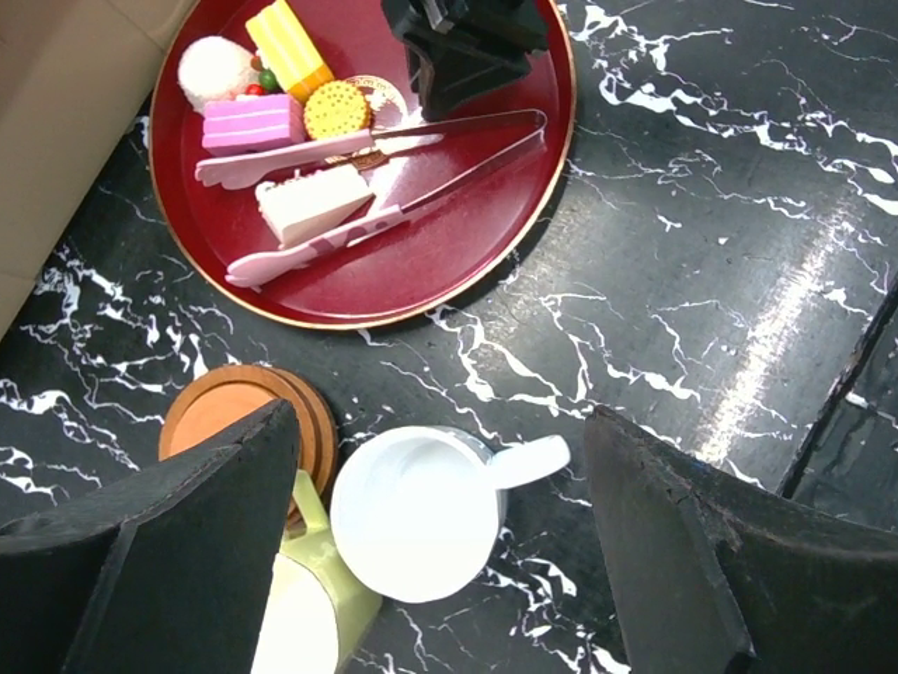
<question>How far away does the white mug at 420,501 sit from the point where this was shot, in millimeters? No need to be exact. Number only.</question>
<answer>310</answer>
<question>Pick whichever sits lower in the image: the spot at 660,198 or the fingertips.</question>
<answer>the fingertips</answer>
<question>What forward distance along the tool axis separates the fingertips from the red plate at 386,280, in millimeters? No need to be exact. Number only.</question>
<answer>215</answer>
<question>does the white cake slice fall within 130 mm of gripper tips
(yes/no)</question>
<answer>no</answer>
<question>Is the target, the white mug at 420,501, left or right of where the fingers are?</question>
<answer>left</answer>
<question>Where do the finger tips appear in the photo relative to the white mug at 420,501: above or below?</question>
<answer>above</answer>
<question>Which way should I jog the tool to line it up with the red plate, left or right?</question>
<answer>left</answer>
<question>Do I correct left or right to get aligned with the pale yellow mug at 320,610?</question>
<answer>left</answer>
